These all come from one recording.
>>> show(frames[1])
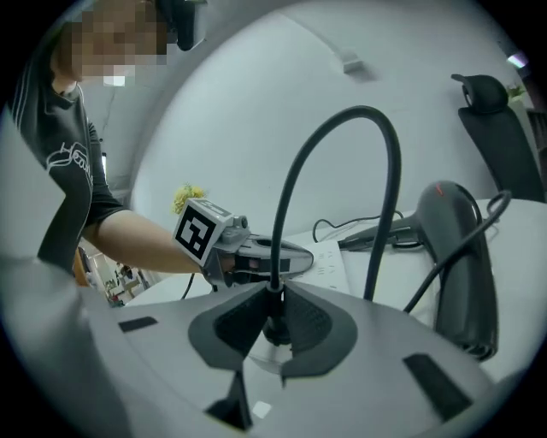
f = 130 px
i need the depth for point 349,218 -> Roughly 17.2 inches.
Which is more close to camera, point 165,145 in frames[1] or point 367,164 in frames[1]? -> Point 367,164 in frames[1].
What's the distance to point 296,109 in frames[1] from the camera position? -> Roughly 16.8 inches.
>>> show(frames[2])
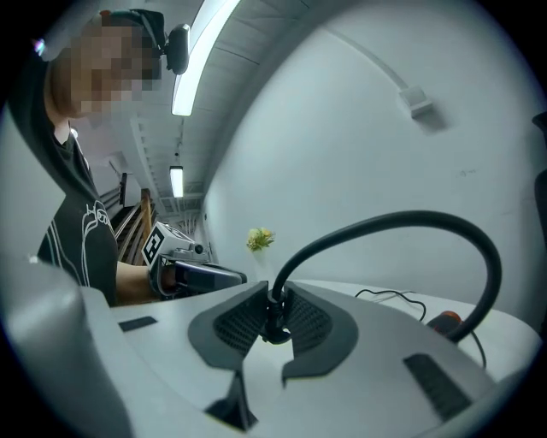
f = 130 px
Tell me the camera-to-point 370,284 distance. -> Roughly 17.0 inches.
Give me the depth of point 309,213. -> Roughly 25.8 inches.
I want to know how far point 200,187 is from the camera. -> Roughly 113.1 inches.
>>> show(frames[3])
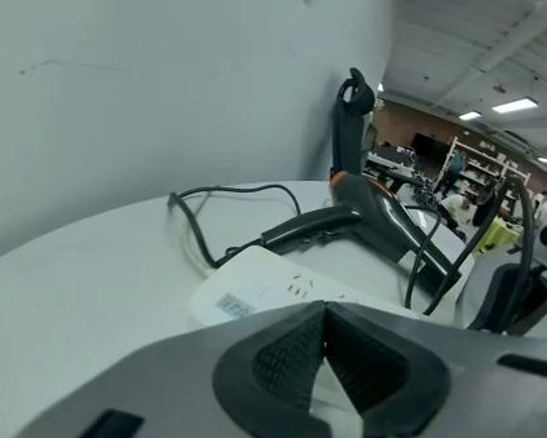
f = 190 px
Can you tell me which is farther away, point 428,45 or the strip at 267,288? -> Point 428,45.
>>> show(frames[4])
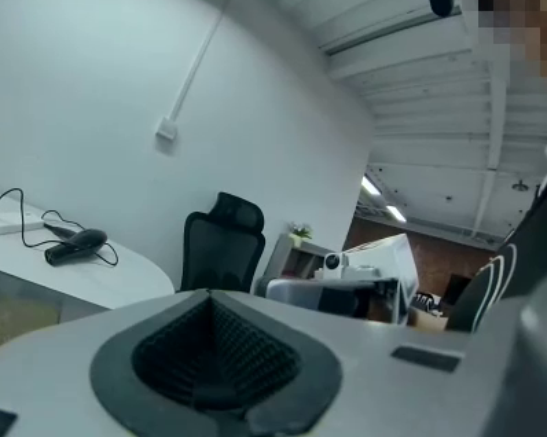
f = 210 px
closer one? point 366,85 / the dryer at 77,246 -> The dryer at 77,246.
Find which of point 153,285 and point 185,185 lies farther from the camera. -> Point 185,185.
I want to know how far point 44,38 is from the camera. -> Roughly 13.7 inches.
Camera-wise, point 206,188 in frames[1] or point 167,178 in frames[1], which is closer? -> Point 206,188 in frames[1].
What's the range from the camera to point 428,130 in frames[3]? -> Roughly 117.9 inches.
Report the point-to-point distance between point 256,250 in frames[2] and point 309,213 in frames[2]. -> Roughly 12.8 inches.
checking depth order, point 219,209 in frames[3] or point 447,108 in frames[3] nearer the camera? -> Point 219,209 in frames[3].
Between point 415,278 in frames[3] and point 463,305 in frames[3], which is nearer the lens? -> Point 463,305 in frames[3].
